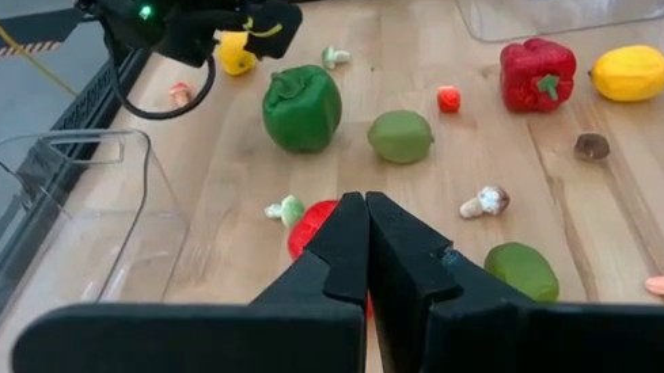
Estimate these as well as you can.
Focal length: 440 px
(1) How deep is the red pepper at x=539, y=64 relative to the fingertips, in the gripper's pointing direction, in metres? Digits only.
Solution: 0.320
(2) Looking at the image, how far left or right of the fingertips is the green pepper at x=303, y=98, in metres?
Solution: left: 0.030
(3) Left or right: where is the red pepper at x=539, y=64 relative to the jaws?
Solution: right
